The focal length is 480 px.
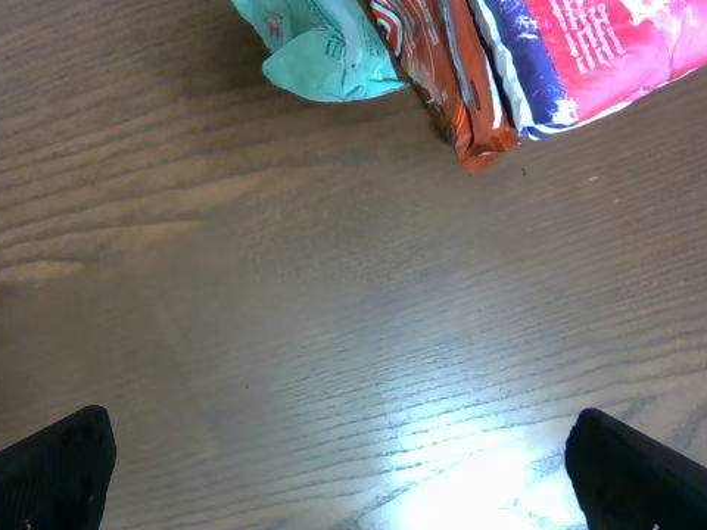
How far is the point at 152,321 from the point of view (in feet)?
0.90

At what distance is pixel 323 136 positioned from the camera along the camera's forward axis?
0.27 metres

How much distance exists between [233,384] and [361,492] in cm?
9.8

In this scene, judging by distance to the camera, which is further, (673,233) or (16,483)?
(673,233)

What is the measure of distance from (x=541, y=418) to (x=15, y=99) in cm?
35.4

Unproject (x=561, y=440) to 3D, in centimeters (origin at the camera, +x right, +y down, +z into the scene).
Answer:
(11.9, 10.1, 27.6)

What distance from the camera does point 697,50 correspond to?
8.40 inches

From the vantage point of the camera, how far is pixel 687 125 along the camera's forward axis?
0.26 meters

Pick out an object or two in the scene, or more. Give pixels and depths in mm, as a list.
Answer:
- teal packet [317, 43]: 217 mm

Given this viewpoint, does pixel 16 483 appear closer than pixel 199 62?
Yes

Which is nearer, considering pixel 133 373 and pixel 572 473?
pixel 572 473

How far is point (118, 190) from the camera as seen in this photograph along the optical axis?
0.886ft

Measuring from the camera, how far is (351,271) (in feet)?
0.89

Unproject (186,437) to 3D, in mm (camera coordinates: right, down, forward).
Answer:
(-99, 102, 278)

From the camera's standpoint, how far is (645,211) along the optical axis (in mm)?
268

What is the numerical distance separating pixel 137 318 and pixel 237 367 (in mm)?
65

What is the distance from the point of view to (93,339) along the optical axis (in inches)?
10.84

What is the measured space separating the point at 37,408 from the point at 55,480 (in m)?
0.25
